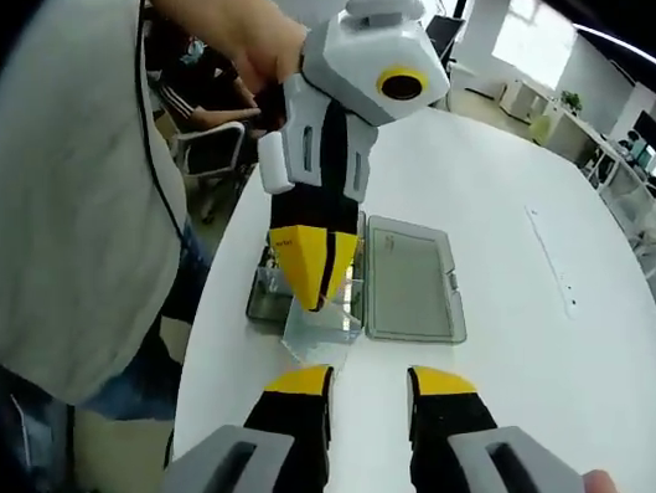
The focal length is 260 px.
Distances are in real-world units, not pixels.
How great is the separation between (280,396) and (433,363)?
9.43 inches

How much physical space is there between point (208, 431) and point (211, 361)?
7.9 centimetres

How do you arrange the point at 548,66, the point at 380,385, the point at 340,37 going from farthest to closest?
the point at 548,66 > the point at 380,385 > the point at 340,37

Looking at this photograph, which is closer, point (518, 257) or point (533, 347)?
point (533, 347)

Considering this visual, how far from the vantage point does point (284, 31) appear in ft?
0.430

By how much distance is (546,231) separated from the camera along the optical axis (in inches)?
16.63

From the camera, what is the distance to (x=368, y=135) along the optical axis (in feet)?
0.552

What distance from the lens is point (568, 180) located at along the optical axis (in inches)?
24.43

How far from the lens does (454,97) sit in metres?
3.170

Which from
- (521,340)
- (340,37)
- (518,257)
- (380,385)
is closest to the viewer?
(340,37)

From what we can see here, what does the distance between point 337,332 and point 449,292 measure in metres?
0.215

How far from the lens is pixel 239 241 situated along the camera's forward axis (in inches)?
13.79

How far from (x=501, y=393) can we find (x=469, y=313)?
0.389 ft

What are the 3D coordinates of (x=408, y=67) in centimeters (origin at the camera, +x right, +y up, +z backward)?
(3.7, 9.0, -10.4)

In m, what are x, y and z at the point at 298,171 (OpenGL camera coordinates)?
(-0.015, 0.037, -0.128)

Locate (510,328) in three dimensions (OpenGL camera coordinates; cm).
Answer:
(25.1, -11.6, -28.7)

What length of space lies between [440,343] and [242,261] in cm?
27.0

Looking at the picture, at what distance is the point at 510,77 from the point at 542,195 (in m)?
4.652

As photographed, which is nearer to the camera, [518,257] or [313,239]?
[313,239]

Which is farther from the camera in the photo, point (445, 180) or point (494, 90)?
point (494, 90)

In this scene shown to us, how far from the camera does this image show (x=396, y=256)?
325 millimetres

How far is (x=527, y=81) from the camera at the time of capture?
116.07 inches

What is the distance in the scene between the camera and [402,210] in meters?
0.411
